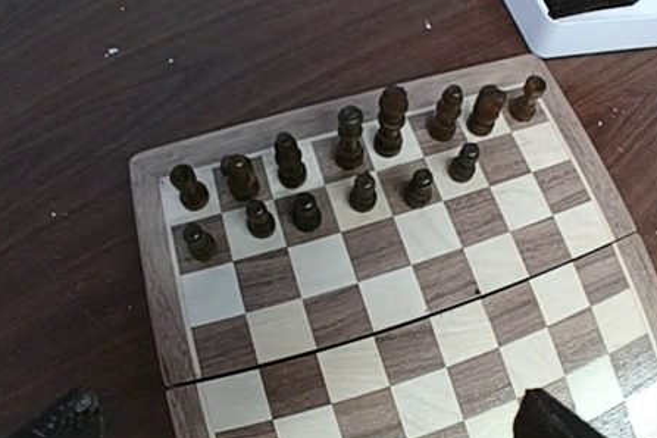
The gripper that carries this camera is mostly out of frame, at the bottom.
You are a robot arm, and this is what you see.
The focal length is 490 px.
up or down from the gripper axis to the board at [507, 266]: down
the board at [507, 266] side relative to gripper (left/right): right
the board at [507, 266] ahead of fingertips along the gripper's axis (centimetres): 15
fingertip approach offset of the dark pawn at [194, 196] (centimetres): 18
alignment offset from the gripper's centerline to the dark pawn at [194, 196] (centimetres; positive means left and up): (7, -4)
